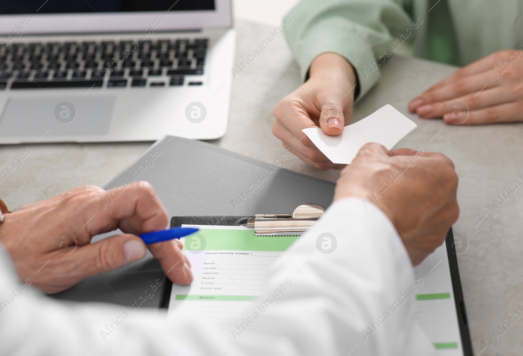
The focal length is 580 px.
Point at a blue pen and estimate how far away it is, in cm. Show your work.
Pixel: (166, 234)
Edge pixels: (140, 238), (197, 229)
Apparent span = √((197 - 140)² + (238 - 229)²) = 58 px
Actual span ≈ 4.5 cm
Distance = focal length · actual span / apparent span = 580 · 4.5 / 58 = 45.0 cm
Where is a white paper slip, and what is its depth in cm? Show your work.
Pixel: (362, 134)
Edge pixels: (316, 146), (413, 121)
Apparent span = √((413 - 316)² + (146 - 121)²) = 100 px
Actual span ≈ 9.0 cm
Distance = focal length · actual span / apparent span = 580 · 9.0 / 100 = 52.2 cm
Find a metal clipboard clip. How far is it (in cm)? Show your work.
Pixel: (286, 221)
Edge pixels: (245, 225), (324, 212)
Apparent span = √((324 - 245)² + (225 - 212)²) = 80 px
Actual span ≈ 6.7 cm
Distance = focal length · actual span / apparent span = 580 · 6.7 / 80 = 48.6 cm
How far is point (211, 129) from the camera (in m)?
0.61
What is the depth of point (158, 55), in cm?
67.6
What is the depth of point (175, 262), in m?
0.46
